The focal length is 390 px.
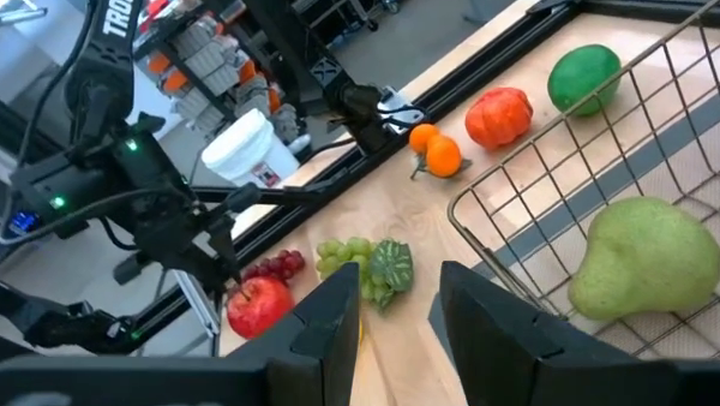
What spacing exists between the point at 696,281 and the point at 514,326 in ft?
0.794

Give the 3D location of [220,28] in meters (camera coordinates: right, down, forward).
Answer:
(-1.019, -1.272, 2.833)

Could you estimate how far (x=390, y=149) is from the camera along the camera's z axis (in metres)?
0.622

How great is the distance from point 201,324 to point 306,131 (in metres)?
2.668

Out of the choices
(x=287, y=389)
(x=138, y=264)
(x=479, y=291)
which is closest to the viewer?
(x=287, y=389)

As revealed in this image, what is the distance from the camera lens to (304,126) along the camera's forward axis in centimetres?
327.1

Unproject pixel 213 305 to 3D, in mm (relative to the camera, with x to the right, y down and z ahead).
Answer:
(-237, 166, 620)

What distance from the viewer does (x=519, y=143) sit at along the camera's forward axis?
0.473 metres

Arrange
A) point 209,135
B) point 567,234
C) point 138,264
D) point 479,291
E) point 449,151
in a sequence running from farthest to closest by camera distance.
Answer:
point 209,135
point 449,151
point 138,264
point 567,234
point 479,291

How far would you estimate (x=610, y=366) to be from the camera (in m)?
0.042

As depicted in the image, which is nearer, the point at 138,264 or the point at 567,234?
the point at 567,234

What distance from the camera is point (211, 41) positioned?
2.395 m

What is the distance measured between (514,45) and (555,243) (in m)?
0.374

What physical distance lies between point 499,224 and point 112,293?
373.3cm

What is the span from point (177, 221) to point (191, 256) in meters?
0.083

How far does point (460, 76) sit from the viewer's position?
0.635m

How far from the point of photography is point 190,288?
0.599m

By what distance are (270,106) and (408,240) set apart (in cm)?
267.5

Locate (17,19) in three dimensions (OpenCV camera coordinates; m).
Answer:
(-3.841, -2.050, 4.360)

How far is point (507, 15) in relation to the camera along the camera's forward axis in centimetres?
70.4

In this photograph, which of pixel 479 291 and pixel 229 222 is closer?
pixel 479 291

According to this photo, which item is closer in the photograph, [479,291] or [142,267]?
[479,291]

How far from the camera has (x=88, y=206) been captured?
1.209 feet
